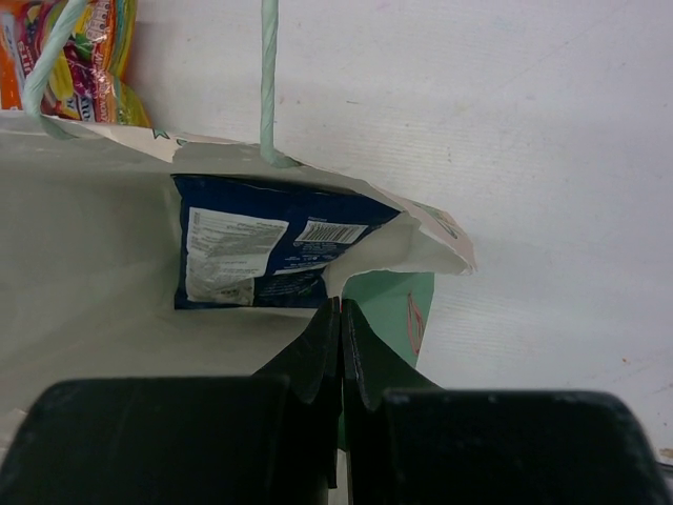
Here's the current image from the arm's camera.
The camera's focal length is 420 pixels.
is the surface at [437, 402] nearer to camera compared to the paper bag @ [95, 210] yep
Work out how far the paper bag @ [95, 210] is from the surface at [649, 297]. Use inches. roughly 17.0 inches
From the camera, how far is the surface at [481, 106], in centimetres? roughly 35.1 centimetres
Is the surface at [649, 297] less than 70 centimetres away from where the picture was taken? yep
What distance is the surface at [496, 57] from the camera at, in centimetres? roughly 34.6 centimetres
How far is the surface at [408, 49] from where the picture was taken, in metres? roughly 0.353 metres
